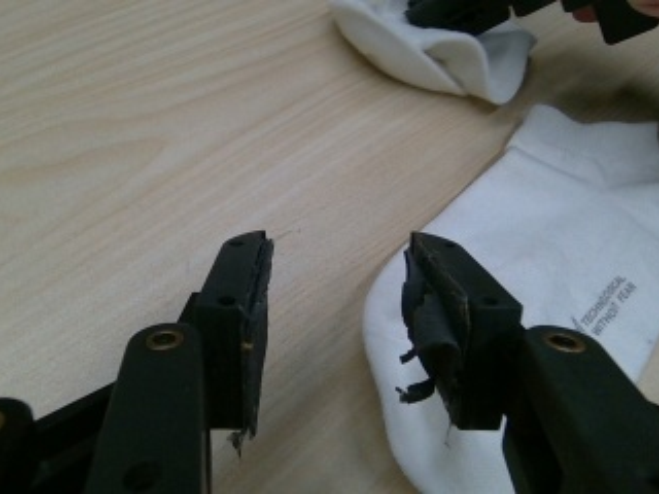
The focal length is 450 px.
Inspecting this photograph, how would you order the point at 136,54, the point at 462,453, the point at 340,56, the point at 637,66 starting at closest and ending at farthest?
the point at 462,453
the point at 136,54
the point at 340,56
the point at 637,66

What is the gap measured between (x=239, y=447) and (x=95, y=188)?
0.097 meters

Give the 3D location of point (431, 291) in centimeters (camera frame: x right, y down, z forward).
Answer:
(2.0, 0.9, 8.9)

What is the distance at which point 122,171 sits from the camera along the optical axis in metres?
0.152

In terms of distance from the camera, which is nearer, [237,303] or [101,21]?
[237,303]

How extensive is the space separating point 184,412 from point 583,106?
235 mm

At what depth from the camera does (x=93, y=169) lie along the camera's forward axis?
0.150 meters

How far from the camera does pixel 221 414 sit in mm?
72

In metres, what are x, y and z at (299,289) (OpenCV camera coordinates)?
(-0.010, 0.013, 0.142)

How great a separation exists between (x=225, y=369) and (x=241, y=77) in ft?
0.493

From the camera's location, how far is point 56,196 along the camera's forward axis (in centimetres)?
14.2

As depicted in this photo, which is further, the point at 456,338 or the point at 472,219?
the point at 472,219

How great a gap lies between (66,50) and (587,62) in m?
0.254

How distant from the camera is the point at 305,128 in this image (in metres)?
0.180

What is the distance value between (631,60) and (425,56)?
0.137 meters

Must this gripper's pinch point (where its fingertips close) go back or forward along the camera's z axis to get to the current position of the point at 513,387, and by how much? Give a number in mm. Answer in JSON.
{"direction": "back", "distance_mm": 41}

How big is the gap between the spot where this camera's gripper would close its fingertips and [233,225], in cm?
5.2

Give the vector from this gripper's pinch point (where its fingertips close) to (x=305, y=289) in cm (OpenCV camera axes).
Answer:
(-1.0, 0.6, 2.8)

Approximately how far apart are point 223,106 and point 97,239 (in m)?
0.075

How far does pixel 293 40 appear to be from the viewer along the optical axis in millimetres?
209

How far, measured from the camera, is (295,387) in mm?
125

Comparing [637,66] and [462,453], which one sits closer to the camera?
[462,453]

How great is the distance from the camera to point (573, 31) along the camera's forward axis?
0.256 m

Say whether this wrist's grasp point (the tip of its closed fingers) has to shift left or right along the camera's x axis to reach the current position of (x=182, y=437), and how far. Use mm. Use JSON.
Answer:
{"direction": "left", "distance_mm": 20}

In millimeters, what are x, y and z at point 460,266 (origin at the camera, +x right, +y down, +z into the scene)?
(25, 4, 87)

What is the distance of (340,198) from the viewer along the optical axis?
0.539ft

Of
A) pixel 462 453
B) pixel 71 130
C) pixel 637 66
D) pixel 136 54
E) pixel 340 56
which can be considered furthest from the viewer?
pixel 637 66
